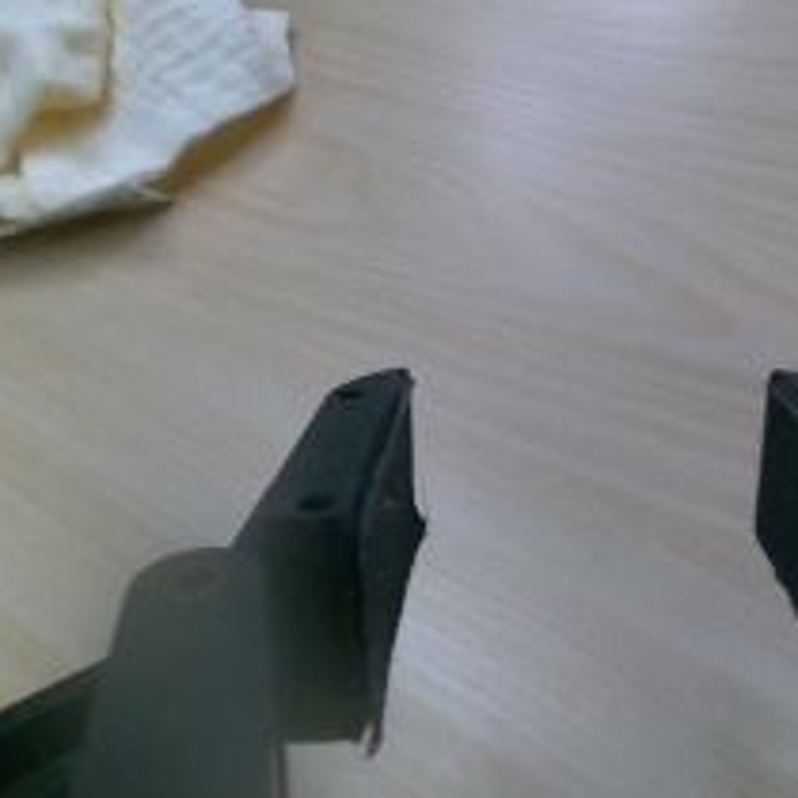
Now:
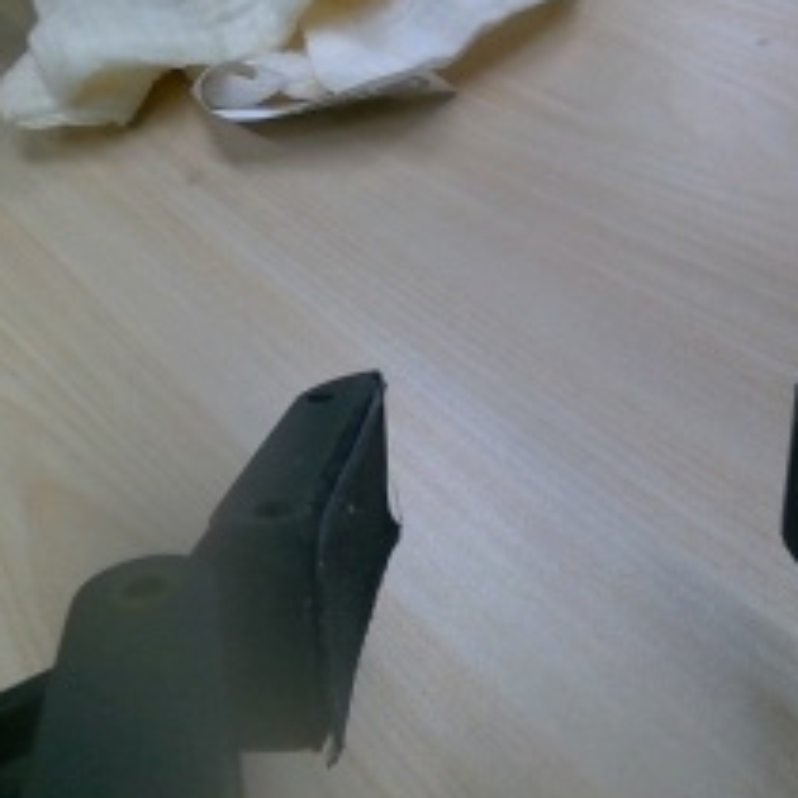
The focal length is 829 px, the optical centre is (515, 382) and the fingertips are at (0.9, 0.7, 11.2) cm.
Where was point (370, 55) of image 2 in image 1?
[82, 172]
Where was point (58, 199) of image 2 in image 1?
out of view
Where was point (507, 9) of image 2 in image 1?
[212, 121]
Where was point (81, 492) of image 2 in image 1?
out of view
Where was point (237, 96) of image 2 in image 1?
out of view
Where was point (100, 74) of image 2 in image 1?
out of view
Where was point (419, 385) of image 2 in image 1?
[132, 483]
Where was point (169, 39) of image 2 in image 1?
out of view
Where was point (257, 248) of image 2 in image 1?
out of view
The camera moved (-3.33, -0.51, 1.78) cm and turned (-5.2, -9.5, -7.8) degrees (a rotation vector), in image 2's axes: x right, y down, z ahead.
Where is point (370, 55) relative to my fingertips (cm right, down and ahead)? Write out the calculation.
Match in image 1: (82, 172)
Lens distortion: small
Without the rotation = (82, 172) rotated by (5.2, 9.5, 7.8) degrees = (270, 60)
Disparity in x = 270 − 370 = -100 px
Pixels from centre = 270 − 515 = -245 px
Depth = (focal length × move right − pixels from centre × move ahead) ÷ disparity = (829 × (-3.33) − (-245) × 1.78) ÷ (-100) = (-2760.57 − (-436.1)) ÷ (-100) = -2324.47 ÷ (-100) = 23.2 cm
Right of the camera = (x − centre x) × depth ÷ focal length = (370 − 515) × 23.2 ÷ 829 = -4.1 cm
Down from the camera = (y − centre y) × depth ÷ focal length = (55 − 382) × 23.2 ÷ 829 = -9.2 cm
From the fingertips = (right, down, depth) − fingertips = (-4.1, -9.2, 23.2) − (0.9, 0.7, 11.2) = (-5.0, -9.9, 12.0) cm
Between the fingers? no
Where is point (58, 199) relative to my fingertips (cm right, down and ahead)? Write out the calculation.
Match in image 1: out of view, so can't triangulate
Depth by eye ≈ 23.4 cm
Right of the camera = (x − centre x) × depth ÷ focal length = (58 − 515) × 23.4 ÷ 829 = -12.9 cm
Down from the camera = (y − centre y) × depth ÷ focal length = (199 − 382) × 23.4 ÷ 829 = -5.2 cm
From the fingertips = (right, down, depth) − fingertips = (-12.9, -5.2, 23.4) − (0.9, 0.7, 11.2) = (-13.8, -5.9, 12.2) cm
Between the fingers? no
